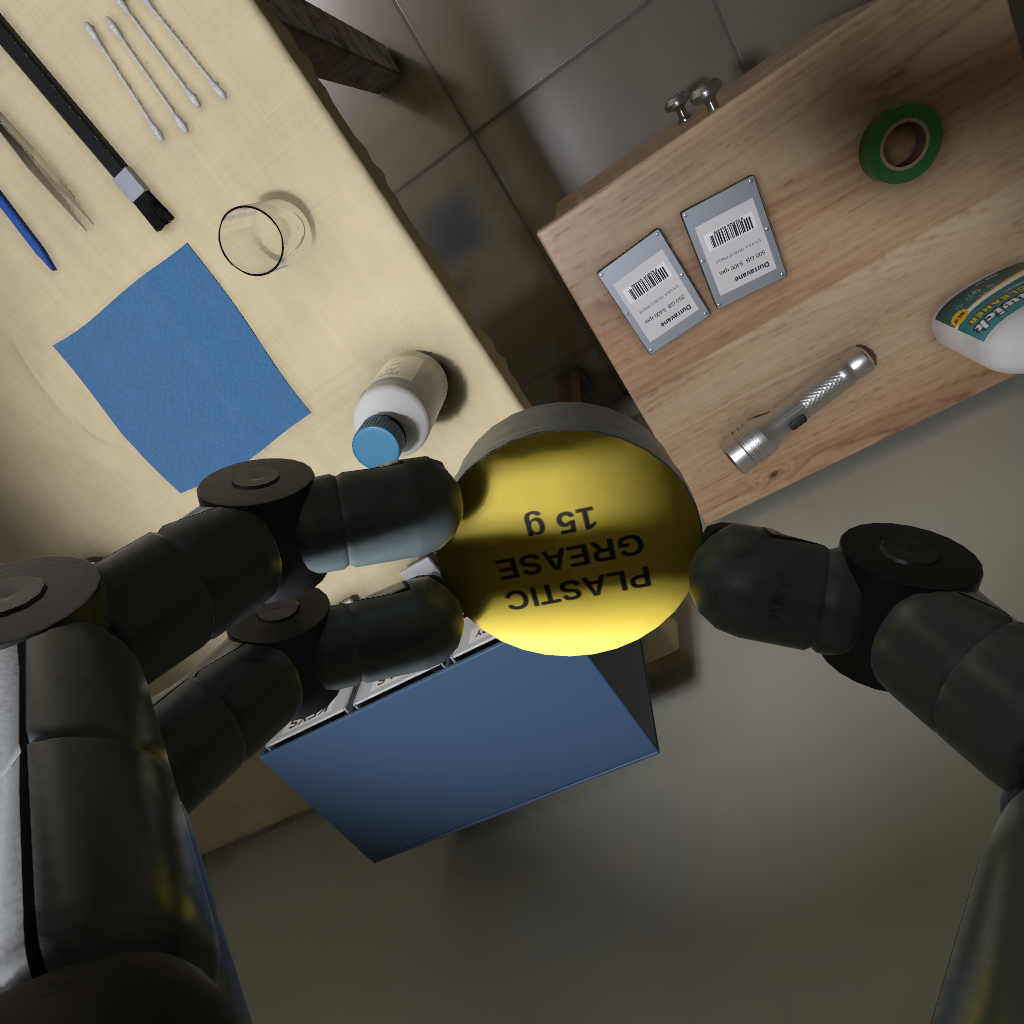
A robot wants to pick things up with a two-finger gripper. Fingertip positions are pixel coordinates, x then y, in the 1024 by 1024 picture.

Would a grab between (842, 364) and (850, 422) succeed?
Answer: No

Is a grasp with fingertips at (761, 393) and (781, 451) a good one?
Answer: Yes

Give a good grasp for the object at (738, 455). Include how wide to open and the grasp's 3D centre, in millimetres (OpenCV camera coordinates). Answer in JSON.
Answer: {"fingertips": [[785, 377], [790, 435]], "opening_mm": 66, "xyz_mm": [291, -110, 722]}

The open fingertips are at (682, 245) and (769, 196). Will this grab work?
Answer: Yes

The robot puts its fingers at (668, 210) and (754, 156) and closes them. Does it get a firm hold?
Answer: No

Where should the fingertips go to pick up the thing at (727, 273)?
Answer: [[681, 246], [773, 203]]

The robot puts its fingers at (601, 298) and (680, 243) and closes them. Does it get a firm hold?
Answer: Yes

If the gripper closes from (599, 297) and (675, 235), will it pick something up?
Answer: Yes

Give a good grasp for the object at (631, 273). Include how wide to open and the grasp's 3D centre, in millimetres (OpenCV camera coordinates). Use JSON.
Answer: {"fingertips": [[613, 315], [685, 252]], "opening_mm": 90, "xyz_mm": [135, -225, 679]}

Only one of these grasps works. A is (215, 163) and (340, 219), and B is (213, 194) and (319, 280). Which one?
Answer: B

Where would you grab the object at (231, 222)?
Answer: [[247, 184], [288, 283]]

